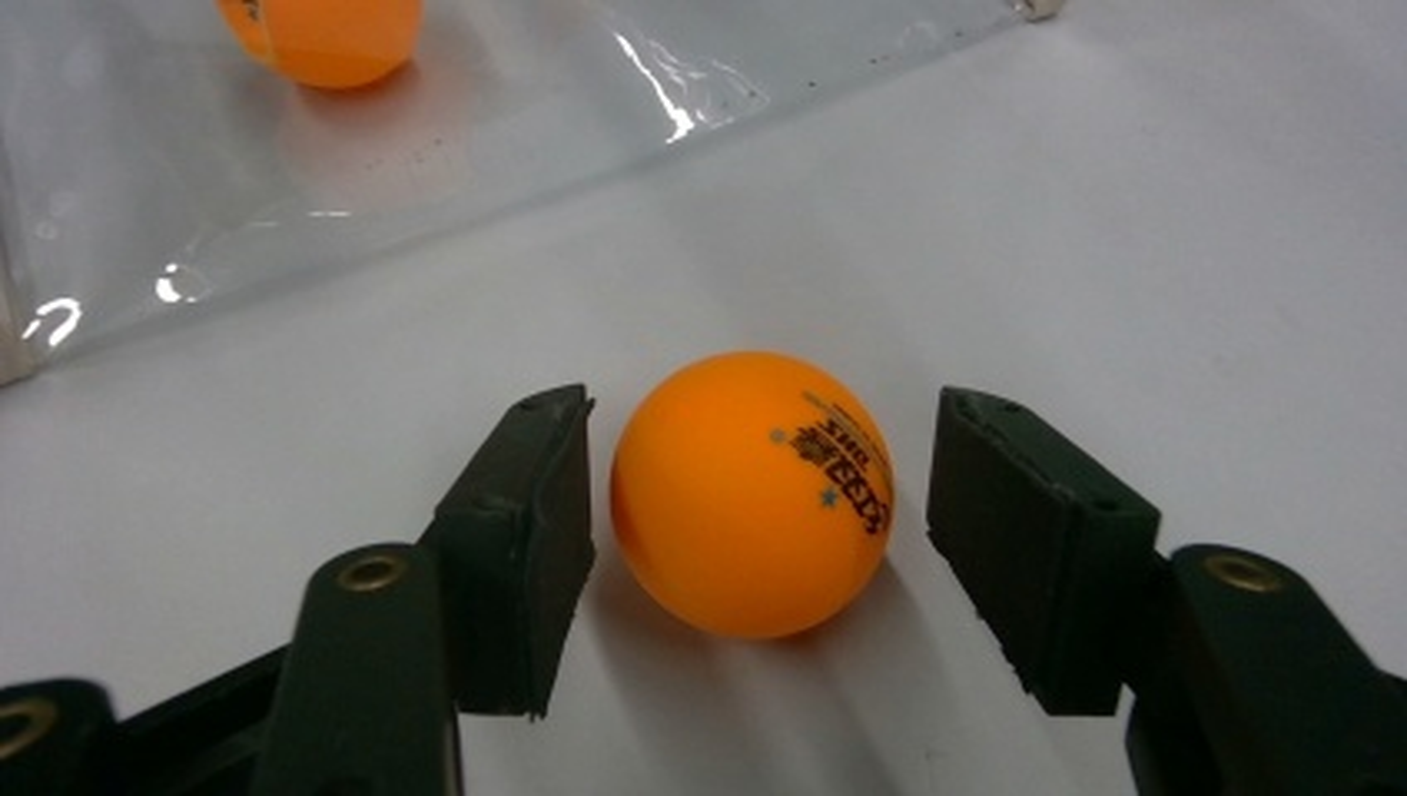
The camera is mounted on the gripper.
(1) Could you estimate how far the orange ping-pong ball at x=754, y=495 is from the camera in inches? No need to be exact.
Solution: 3
(2) Could a parallel gripper set to 0.7 in close around the orange ping-pong ball at x=754, y=495?
Solution: No.
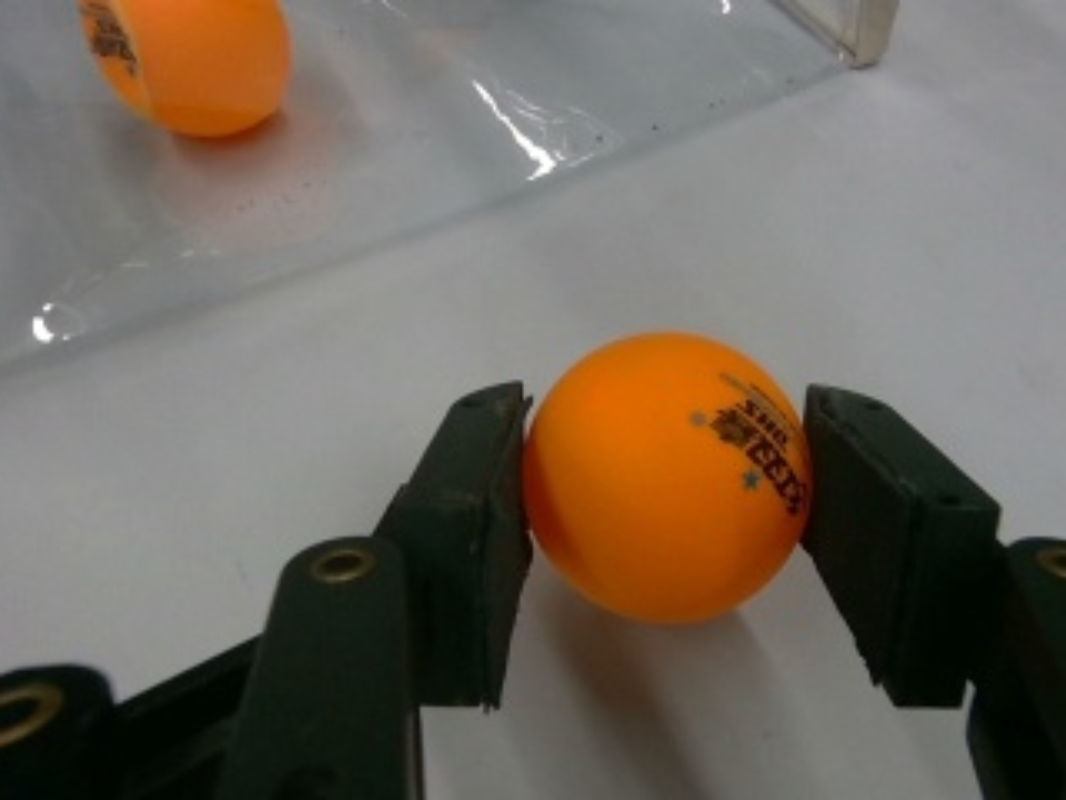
(3) Could you estimate how far the held ball at x=664, y=478 is from the camera in inches? No need to be exact.
Solution: 3
(4) Could a parallel gripper set to 0.5 in close around the held ball at x=664, y=478?
Solution: No.
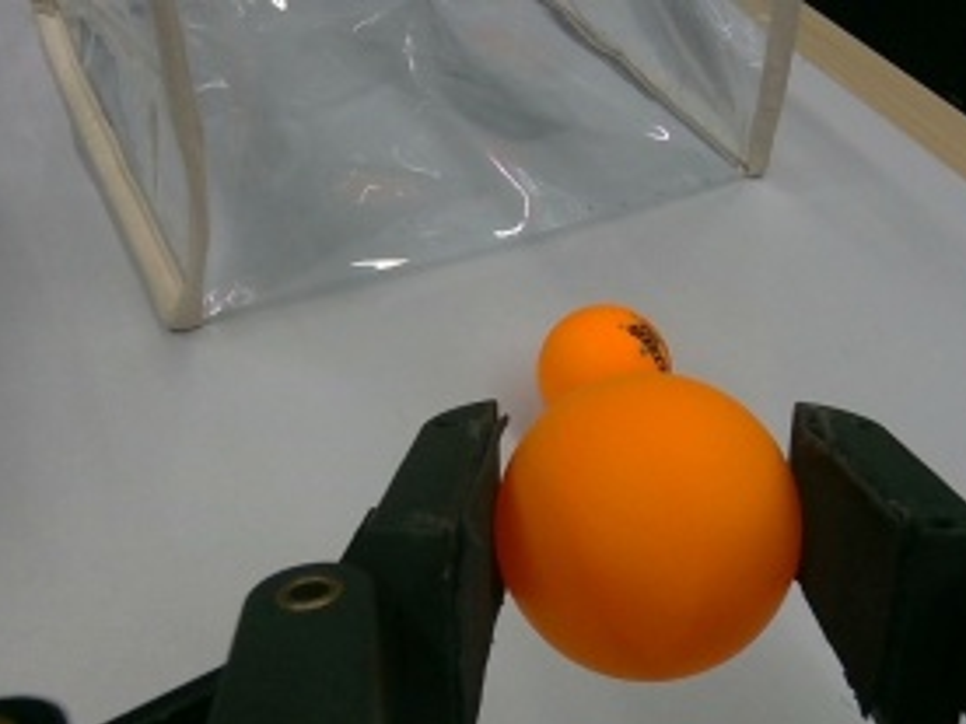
(5) Could you estimate how far the orange ball at x=649, y=522 is from the camera in inches? No need to be exact.
Solution: 3
(6) Could a parallel gripper set to 0.79 in close around the orange ball at x=649, y=522?
Solution: No.
